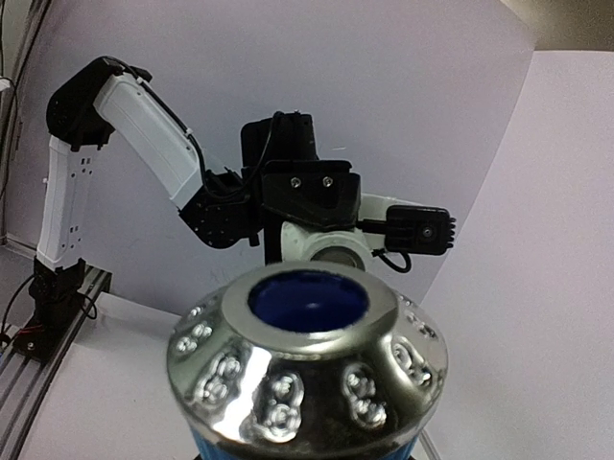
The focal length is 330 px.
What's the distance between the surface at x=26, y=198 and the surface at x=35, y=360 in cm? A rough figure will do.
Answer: 39
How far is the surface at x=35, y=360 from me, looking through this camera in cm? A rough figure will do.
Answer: 39
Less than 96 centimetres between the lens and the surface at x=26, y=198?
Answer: Yes
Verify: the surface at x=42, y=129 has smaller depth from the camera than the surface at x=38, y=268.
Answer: No
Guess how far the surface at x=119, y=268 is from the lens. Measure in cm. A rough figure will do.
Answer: 65
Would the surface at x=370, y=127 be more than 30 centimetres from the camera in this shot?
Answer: Yes
